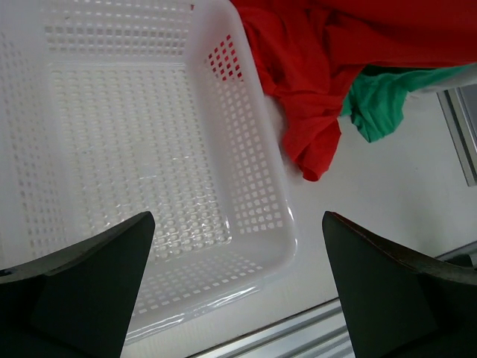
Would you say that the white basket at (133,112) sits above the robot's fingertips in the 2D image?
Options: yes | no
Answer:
yes
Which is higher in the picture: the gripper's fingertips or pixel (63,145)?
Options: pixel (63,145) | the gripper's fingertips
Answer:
pixel (63,145)
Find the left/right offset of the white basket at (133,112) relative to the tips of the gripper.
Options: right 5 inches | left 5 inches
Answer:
left 5 inches
